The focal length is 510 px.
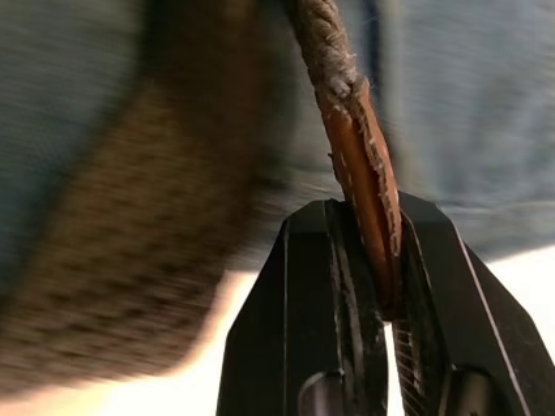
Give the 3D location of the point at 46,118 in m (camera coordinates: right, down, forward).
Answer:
(-0.041, -0.016, 0.093)

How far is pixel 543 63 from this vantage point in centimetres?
20.8

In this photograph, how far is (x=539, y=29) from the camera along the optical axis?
210 millimetres

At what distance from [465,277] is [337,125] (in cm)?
2.6

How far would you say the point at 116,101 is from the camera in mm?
97

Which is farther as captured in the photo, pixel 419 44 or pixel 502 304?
pixel 419 44

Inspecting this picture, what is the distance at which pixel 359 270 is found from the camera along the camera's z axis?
0.071 meters

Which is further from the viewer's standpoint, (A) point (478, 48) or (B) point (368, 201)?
(A) point (478, 48)

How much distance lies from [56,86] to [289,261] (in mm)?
56

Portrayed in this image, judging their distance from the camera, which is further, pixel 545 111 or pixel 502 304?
pixel 545 111

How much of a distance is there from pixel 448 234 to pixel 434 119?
108 millimetres

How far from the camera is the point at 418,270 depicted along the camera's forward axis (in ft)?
0.216

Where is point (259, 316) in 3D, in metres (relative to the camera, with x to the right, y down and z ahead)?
(-0.002, 0.013, 0.063)

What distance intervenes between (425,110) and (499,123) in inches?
1.60

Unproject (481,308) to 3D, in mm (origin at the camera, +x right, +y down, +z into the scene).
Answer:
(25, 12, 61)

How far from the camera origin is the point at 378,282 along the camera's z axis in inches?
2.79

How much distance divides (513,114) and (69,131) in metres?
0.164

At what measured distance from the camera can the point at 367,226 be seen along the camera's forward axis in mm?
71

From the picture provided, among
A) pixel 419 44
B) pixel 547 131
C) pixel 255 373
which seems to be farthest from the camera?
pixel 547 131

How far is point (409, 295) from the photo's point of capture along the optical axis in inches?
2.70

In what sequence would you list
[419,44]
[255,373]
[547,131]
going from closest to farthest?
[255,373] → [419,44] → [547,131]

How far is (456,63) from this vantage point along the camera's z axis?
0.583ft
